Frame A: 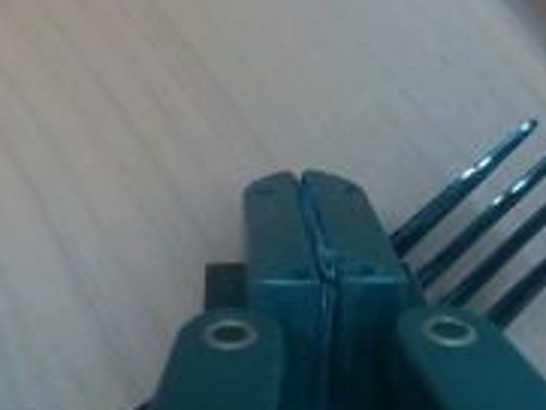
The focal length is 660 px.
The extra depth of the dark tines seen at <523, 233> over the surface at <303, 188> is 2.1cm.
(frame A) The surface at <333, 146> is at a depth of 12.1cm.
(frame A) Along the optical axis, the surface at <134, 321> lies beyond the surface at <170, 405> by 5.3cm.
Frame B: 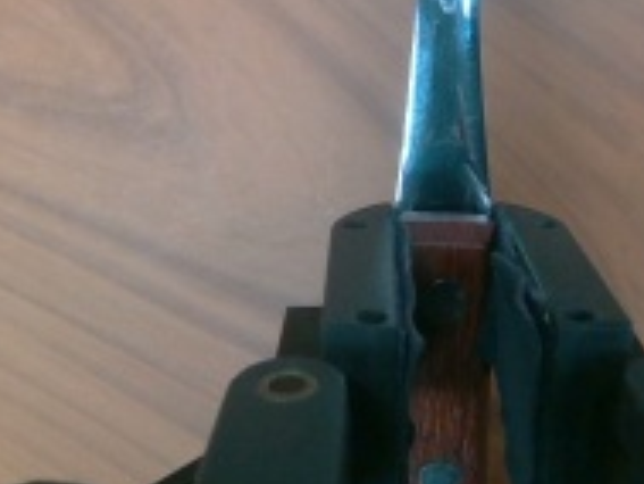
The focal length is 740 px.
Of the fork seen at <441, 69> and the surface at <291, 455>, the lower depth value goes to the surface at <291, 455>.
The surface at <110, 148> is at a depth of 14.0cm.
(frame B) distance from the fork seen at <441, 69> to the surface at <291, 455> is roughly 5.0cm
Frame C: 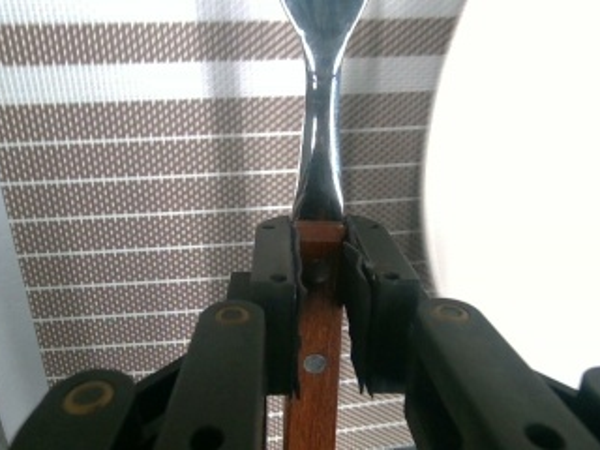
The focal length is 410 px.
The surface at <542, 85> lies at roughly 14.0cm from the camera.
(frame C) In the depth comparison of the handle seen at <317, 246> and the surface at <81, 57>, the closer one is the handle seen at <317, 246>.
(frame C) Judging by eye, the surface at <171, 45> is 12.7cm from the camera.
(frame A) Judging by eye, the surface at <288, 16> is 12.6cm from the camera.
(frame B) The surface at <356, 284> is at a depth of 8.2cm.
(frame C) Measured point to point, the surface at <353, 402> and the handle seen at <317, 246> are 12.3cm apart.
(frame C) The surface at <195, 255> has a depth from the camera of 15.3cm.
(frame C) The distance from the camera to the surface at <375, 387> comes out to 7.9cm.
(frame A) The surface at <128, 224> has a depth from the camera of 11.5cm.
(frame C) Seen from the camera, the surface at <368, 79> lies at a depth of 14.0cm.
